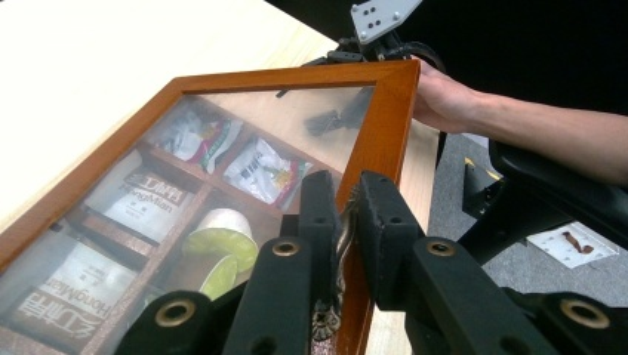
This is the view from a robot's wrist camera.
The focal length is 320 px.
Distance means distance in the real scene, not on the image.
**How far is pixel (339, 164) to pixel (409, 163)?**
260 millimetres

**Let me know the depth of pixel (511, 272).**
1374 millimetres

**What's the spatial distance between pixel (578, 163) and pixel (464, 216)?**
1166 millimetres

